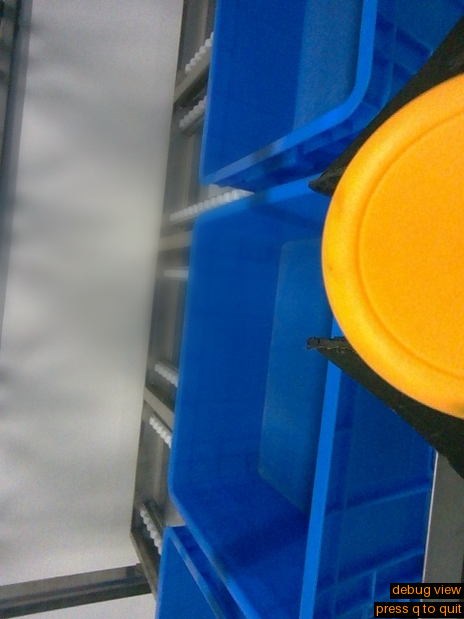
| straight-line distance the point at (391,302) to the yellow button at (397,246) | 1 centimetre |
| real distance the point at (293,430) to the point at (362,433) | 28 centimetres |
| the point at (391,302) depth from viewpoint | 7 centimetres |
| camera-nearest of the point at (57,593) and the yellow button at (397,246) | the yellow button at (397,246) |
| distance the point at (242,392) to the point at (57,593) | 80 centimetres |
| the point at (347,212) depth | 8 centimetres |
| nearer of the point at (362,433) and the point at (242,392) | the point at (362,433) |
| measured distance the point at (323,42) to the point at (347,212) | 66 centimetres |
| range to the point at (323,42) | 61 centimetres |
